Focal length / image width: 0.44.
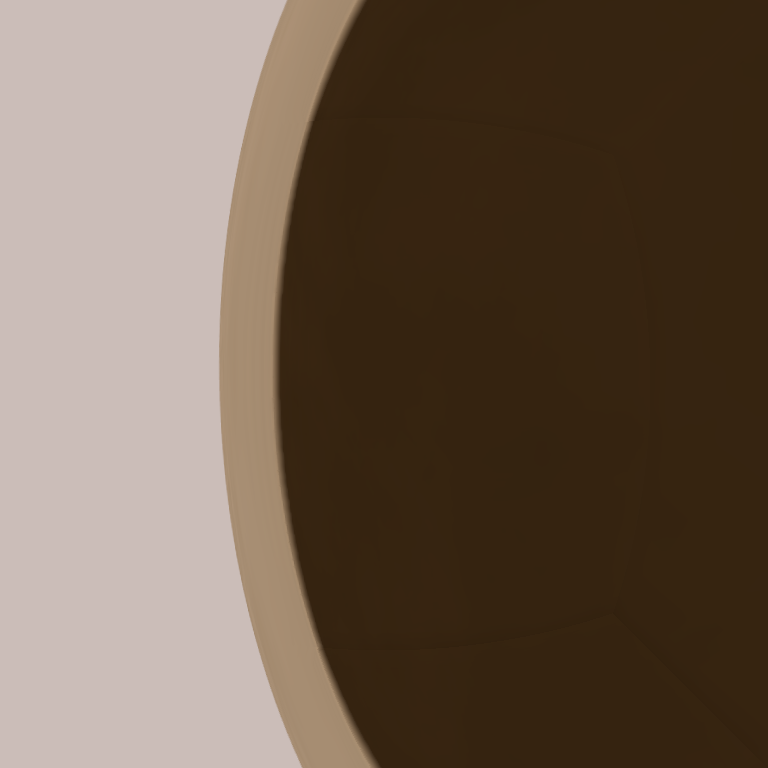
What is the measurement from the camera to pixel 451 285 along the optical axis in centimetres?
15.7

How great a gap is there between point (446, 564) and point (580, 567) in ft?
0.274

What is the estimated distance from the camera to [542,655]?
99 millimetres

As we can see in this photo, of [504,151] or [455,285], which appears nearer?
[504,151]

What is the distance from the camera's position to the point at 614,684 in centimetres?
6.7

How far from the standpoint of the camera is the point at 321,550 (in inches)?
14.57

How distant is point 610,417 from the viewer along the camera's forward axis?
0.089m

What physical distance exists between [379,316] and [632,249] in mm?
166

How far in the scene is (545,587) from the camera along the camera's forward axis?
4.13 inches

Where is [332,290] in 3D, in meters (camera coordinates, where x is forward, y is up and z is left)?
(0.309, 0.088, 0.048)

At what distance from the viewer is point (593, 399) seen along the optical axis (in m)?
0.094

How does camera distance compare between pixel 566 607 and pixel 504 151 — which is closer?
pixel 566 607

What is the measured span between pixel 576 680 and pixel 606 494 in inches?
3.24

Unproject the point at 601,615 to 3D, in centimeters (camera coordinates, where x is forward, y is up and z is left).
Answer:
(8.1, -8.0, -7.5)

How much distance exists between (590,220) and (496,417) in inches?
3.32

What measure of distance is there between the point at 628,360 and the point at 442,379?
0.094 meters

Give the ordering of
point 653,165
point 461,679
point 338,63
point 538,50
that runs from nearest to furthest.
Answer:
point 653,165, point 538,50, point 461,679, point 338,63

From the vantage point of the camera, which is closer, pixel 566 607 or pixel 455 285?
pixel 566 607

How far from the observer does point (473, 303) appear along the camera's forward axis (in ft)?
0.473

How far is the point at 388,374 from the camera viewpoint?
0.215 metres

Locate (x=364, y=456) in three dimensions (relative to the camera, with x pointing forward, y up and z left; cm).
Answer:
(25.0, -5.4, 1.5)

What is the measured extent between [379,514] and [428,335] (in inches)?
5.25

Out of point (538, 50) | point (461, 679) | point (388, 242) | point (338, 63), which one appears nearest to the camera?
point (538, 50)
